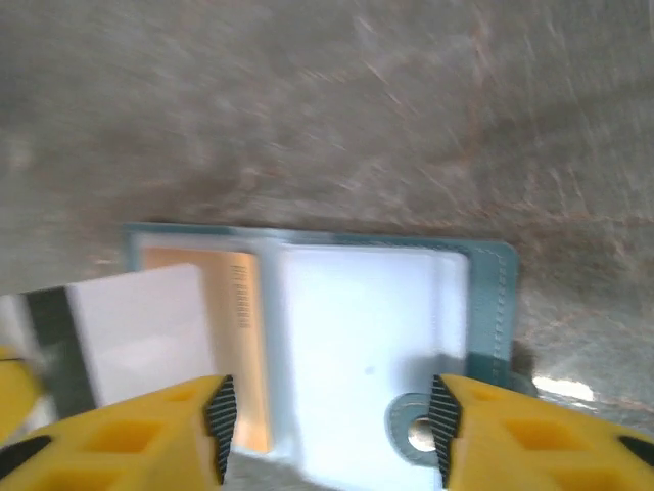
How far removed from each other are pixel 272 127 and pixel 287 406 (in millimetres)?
106

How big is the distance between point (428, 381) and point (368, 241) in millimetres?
50

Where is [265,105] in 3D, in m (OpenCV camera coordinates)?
(-0.023, -0.048, 0.140)

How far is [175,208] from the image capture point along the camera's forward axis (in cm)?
16.8

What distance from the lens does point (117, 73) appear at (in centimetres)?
16.4

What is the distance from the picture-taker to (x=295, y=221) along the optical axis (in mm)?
145

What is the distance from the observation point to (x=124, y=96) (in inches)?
6.51

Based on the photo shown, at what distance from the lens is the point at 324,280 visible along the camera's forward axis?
0.14 m

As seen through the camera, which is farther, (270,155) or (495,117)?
(270,155)

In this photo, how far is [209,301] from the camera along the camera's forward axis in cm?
15.6

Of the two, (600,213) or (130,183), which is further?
(130,183)

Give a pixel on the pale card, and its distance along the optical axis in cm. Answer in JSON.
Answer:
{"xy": [138, 322], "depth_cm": 13.1}

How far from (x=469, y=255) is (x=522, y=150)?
3.3 cm

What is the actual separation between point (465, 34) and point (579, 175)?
50 millimetres

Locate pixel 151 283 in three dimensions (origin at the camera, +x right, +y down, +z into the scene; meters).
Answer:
(-0.061, 0.014, 0.134)

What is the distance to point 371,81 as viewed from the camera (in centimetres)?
12.3

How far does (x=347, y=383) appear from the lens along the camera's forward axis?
0.466 feet

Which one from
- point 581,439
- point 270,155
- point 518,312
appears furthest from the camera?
point 270,155
